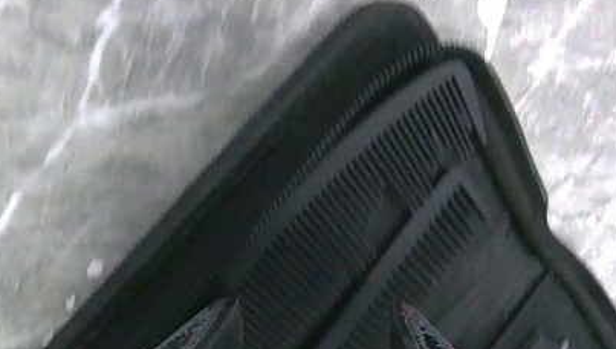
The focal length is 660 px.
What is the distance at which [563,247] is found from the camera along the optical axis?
23.1 centimetres

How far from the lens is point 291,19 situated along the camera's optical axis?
17.3cm

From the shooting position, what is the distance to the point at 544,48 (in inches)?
8.37

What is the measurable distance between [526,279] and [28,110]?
0.164 m

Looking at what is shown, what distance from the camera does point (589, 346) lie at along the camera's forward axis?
0.248m

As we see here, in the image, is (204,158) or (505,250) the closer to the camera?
(204,158)

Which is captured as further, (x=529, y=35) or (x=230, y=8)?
(x=529, y=35)

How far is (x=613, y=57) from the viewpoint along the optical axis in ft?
0.746

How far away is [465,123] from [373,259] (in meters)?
0.049

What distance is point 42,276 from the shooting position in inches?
6.16

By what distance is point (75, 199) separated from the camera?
0.157m

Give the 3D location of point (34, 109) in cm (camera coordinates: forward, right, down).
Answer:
(15.0, -6.0, -1.4)

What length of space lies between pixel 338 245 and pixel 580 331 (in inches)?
4.65

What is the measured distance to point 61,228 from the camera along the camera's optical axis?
0.515 ft

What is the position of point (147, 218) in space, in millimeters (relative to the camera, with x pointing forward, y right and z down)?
(165, -39, 11)

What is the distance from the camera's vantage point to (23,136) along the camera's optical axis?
150mm

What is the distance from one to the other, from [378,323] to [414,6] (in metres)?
0.092

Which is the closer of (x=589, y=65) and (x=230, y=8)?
(x=230, y=8)

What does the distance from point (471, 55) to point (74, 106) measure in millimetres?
113

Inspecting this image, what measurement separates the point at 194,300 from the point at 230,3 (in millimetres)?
75

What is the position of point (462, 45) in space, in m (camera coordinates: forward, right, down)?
(0.198, 0.046, -0.038)

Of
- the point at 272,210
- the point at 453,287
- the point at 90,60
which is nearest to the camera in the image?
the point at 90,60

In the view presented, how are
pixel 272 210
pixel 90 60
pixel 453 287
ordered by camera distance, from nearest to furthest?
1. pixel 90 60
2. pixel 272 210
3. pixel 453 287
